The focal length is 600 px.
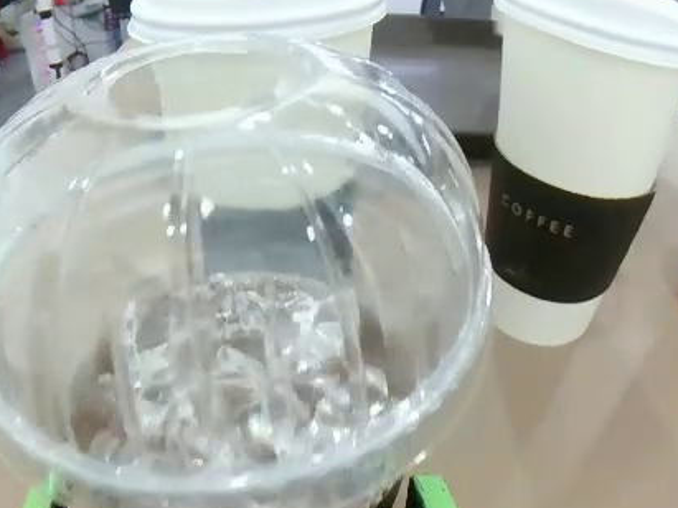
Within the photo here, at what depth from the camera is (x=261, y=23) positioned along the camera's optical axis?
0.531 feet

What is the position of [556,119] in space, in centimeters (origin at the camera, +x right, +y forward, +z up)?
(8.1, 21.1, 5.1)

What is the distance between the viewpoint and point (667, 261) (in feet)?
1.119

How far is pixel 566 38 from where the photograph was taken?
0.186 metres

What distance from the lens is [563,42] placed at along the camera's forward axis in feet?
0.624

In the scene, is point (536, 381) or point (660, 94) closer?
point (660, 94)

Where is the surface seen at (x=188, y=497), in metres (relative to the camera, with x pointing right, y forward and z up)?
(-0.017, 0.062, -0.027)

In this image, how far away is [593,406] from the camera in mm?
252

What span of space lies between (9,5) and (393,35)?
9.247 feet

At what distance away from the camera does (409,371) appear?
0.235 ft

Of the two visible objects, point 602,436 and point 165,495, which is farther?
point 602,436

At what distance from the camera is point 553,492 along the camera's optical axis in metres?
0.218

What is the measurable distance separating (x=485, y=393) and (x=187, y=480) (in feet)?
0.713

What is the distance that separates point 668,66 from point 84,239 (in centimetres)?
19.3

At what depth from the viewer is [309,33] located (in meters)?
0.168

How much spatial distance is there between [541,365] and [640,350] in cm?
6.0

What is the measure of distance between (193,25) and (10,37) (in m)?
3.867

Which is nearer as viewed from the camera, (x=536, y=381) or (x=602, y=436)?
(x=602, y=436)

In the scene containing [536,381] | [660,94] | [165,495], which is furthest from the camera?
[536,381]

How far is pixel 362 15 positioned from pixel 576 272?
0.143 meters

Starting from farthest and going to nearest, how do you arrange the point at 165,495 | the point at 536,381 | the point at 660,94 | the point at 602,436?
the point at 536,381, the point at 602,436, the point at 660,94, the point at 165,495

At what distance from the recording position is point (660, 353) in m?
0.278

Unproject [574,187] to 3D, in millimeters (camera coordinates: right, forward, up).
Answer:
(92, 221, 27)
